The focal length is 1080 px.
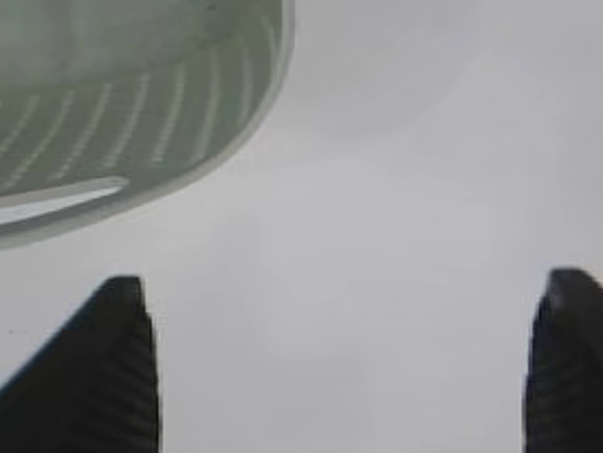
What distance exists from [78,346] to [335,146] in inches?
7.87

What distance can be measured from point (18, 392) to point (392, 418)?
23.3cm

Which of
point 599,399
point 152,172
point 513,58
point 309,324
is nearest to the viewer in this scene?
point 599,399

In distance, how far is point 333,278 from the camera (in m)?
0.31

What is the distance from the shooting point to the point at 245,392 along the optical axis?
1.042 ft

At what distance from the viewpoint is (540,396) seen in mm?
113

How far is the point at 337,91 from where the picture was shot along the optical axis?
29.1cm

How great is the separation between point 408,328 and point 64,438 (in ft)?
0.75

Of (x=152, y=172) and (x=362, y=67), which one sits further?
(x=362, y=67)

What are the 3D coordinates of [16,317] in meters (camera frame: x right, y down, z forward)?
(-0.080, 0.025, 0.315)

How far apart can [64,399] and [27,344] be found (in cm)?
23.3

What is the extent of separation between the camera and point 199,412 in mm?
320

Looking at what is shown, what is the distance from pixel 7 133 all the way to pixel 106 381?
182mm

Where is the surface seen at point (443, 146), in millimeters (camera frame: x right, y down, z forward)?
(39, -22, 294)

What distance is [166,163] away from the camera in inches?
8.39

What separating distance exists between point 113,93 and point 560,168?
12.2 cm

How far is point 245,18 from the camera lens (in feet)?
0.86

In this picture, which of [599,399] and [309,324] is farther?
[309,324]

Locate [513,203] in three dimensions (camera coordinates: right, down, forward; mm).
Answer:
(59, -6, 297)

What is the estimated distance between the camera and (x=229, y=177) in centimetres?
30.0

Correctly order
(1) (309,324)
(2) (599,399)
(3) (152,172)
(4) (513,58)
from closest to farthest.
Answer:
(2) (599,399)
(3) (152,172)
(4) (513,58)
(1) (309,324)

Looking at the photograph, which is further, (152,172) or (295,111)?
(295,111)

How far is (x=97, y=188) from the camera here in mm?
219
